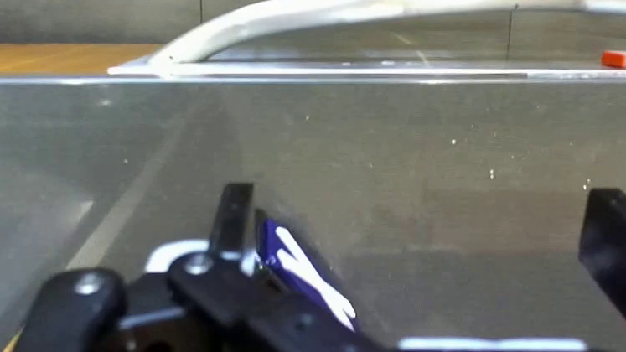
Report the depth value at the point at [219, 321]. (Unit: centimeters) 10.1 centimeters.
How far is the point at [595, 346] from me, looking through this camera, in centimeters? 40.5 centimeters or so.
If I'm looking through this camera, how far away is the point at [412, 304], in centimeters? It's 38.9 centimeters away.
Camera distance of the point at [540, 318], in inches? Close to 15.6 inches.
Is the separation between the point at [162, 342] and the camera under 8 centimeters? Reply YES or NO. NO
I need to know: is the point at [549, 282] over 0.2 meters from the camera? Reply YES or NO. YES
